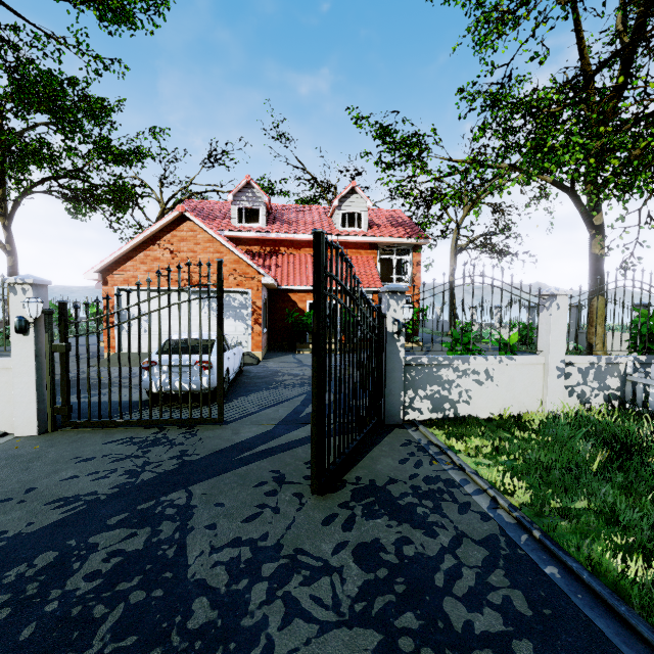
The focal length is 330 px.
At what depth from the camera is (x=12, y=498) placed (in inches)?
142

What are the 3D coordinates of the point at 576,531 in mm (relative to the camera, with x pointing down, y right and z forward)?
(2008, 2449, 3205)

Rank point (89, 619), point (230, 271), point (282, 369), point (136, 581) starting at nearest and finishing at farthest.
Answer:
point (89, 619), point (136, 581), point (282, 369), point (230, 271)

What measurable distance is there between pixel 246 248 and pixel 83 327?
54.9 feet

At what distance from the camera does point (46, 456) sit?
15.2 ft

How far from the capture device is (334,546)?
2.94 metres

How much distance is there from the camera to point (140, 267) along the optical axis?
1266 centimetres

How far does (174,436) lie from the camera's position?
537 cm

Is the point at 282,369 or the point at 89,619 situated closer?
the point at 89,619

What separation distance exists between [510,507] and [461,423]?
287cm

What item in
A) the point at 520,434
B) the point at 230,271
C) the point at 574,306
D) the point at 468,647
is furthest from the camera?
the point at 574,306

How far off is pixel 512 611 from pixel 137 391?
8.41m

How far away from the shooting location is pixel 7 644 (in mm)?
2047

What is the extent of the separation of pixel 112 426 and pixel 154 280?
8.36m

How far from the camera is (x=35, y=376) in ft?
17.5

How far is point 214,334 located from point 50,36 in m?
14.3

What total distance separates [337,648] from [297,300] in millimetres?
15685

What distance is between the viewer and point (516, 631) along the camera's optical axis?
7.17 feet

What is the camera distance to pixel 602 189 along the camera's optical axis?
10.4 meters

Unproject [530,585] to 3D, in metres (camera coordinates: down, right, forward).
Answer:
(2.03, 1.60, 2.57)

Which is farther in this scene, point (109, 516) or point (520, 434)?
point (520, 434)

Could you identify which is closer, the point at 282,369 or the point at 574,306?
the point at 282,369

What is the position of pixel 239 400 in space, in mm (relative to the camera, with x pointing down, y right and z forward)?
(1687, -2017, 7551)
